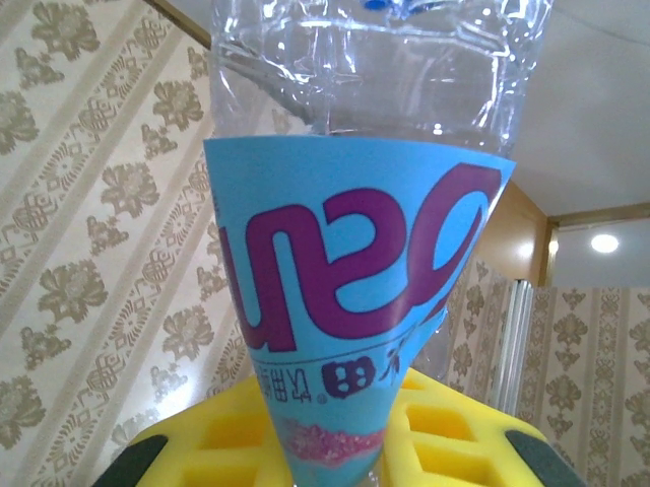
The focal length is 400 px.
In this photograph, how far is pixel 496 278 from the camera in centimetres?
93.5

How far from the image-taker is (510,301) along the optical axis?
95.1cm

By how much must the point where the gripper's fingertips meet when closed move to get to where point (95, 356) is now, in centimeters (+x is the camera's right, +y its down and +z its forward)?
(-26.8, 9.5, 35.6)

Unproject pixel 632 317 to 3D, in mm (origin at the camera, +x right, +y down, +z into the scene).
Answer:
(601, 144, 774)

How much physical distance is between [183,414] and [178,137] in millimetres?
519

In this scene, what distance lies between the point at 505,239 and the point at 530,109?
74.9 centimetres

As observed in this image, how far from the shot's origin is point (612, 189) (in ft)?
7.019

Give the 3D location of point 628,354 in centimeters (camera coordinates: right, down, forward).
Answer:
(57.6, 21.3, 75.3)

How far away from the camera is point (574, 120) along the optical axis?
1.798 metres

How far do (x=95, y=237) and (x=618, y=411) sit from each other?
90.8 cm

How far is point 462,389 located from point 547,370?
19.7 cm

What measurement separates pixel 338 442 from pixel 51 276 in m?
0.484

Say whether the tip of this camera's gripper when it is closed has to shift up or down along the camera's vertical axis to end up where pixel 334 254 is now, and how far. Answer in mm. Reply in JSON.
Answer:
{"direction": "up", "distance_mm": 33}

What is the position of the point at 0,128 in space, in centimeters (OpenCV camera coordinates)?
(-35.0, -12.4, 41.8)

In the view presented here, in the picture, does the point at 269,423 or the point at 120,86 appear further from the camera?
the point at 120,86

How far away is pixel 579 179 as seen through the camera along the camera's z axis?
7.041ft

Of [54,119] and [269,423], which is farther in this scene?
[54,119]

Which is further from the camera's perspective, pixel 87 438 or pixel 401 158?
pixel 87 438

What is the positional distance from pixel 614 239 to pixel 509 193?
729 mm

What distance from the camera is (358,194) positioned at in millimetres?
51

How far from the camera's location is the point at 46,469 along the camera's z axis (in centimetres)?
41.4

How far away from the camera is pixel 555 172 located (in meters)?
2.163

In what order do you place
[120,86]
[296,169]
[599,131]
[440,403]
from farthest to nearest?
[599,131] > [120,86] > [440,403] > [296,169]

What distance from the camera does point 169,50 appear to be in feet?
1.742

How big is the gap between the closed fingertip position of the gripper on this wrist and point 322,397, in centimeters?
4.0

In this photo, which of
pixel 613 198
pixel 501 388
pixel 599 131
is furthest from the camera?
pixel 613 198

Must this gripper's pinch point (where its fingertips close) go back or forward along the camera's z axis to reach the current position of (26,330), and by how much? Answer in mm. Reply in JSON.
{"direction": "forward", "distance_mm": 321}
